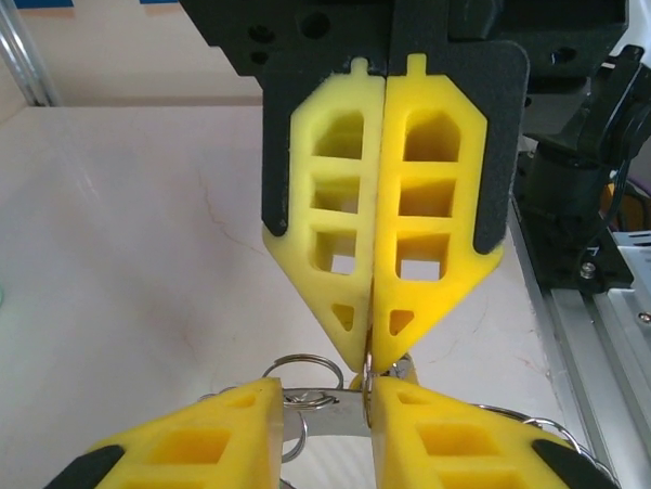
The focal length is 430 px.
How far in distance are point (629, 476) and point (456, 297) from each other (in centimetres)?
24.0

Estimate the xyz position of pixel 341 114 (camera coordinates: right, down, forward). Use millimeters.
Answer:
(3, -26, 86)

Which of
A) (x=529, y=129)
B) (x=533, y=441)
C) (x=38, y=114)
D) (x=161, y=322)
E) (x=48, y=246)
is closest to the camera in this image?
(x=533, y=441)

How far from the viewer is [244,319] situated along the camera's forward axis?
33.5 cm

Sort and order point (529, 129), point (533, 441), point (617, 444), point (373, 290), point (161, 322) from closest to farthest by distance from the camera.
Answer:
point (533, 441) < point (373, 290) < point (529, 129) < point (617, 444) < point (161, 322)

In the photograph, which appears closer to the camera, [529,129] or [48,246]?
[529,129]

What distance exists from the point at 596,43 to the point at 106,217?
45.6cm

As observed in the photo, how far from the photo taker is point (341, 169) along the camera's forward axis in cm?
8.7

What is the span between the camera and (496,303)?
0.33m

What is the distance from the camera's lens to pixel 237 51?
4.39 inches

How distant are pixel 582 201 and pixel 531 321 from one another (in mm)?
120

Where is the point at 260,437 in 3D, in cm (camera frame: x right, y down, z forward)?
(-1.0, 3.1, 6.8)

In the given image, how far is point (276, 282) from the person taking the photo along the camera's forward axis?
363 mm

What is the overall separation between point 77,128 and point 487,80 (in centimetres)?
67.5

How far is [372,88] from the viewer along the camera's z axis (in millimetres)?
83

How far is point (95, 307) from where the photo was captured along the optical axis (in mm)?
352

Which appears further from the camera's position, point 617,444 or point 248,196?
point 248,196

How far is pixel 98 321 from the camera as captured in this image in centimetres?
34.1

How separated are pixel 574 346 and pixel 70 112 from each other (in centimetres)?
73.2

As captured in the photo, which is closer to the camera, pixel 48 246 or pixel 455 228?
pixel 455 228

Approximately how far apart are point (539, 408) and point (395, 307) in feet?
0.77

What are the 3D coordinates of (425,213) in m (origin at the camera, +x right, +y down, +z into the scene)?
(0.022, -0.007, 0.095)

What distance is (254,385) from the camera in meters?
0.09
